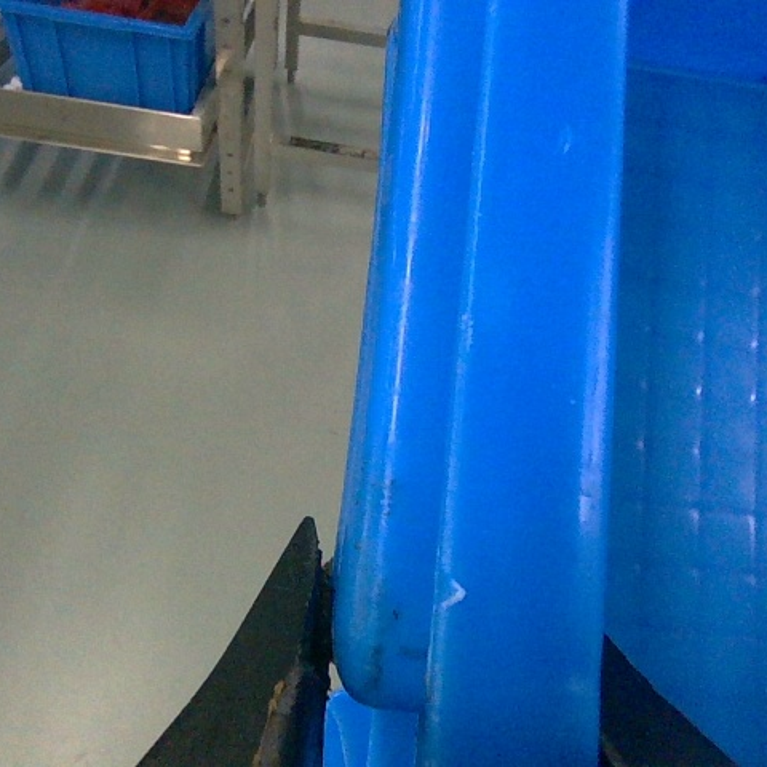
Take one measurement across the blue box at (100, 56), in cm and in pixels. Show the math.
Actual size ~ 34.0 cm
Edges: (13, 56), (211, 56)
Size in the image = 211 - 13 = 198 px
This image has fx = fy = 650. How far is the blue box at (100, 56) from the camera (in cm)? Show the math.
Depth = focal length * actual size / size in the image = 650 * 34.0 / 198 = 111.6 cm
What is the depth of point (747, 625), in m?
0.218
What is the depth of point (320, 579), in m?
0.086
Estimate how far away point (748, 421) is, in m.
0.231
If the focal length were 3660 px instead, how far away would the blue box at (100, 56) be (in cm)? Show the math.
Depth = focal length * actual size / size in the image = 3660 * 34.0 / 198 = 628.5 cm
